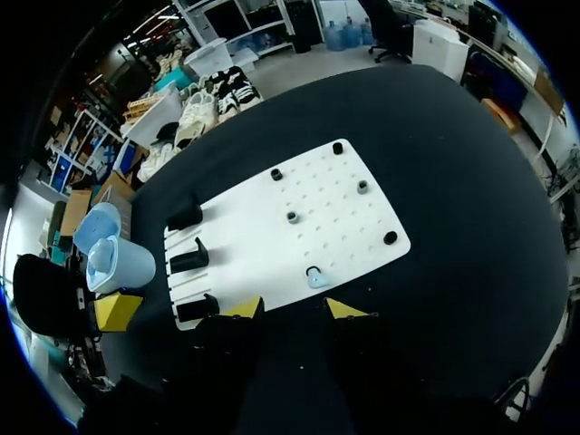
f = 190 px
Let me know the depth of the point at (148, 205).
Options: 66.5cm | 6.8cm | 31.1cm | 14.6cm
31.1cm

Let me know the depth of the point at (157, 169).
Options: 70.9cm | 144.6cm | 17.0cm | 34.7cm
70.9cm

Let me know the depth of the point at (216, 300).
Options: 19.0cm | 27.7cm
19.0cm

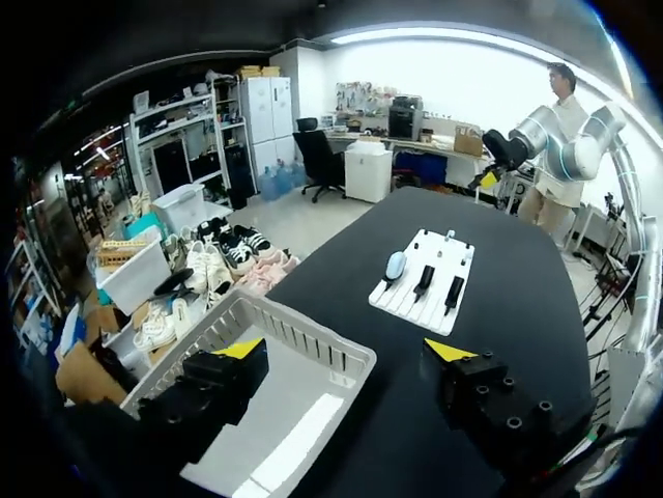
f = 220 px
Let me know the depth of the basket seen at (311, 352).
Options: 7.6cm | 29.1cm | 14.8cm | 3.9cm
29.1cm

Let me know the depth of the board seen at (430, 284).
Options: 74.1cm | 40.7cm | 22.4cm
40.7cm

Let me know the depth of the point at (281, 198).
Options: 195.2cm | 86.3cm | 129.8cm | 293.4cm
293.4cm

